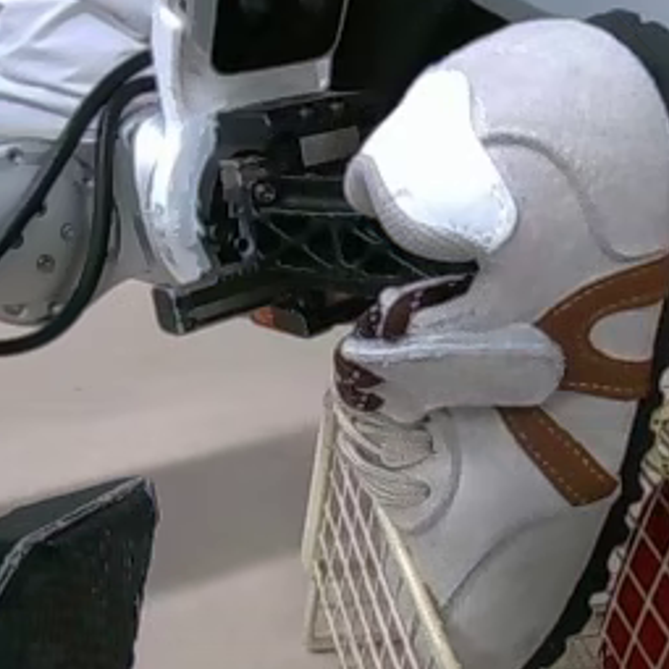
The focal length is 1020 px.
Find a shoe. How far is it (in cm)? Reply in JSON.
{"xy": [549, 156], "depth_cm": 18.4}
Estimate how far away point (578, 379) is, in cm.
20.4
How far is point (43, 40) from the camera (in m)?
0.905
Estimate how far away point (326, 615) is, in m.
0.355
